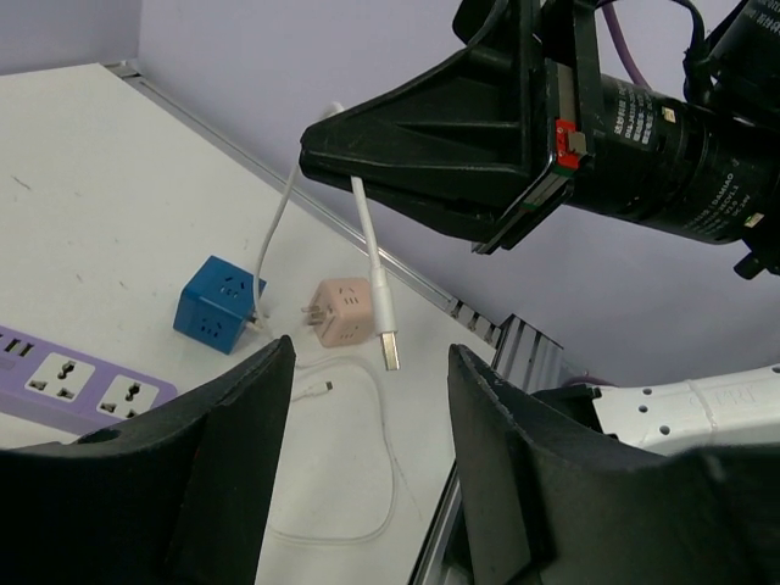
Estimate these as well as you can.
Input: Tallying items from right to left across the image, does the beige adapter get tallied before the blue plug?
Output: Yes.
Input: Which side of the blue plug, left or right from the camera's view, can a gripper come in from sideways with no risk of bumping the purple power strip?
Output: Right.
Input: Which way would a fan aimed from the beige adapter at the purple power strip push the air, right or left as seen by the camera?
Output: Left.
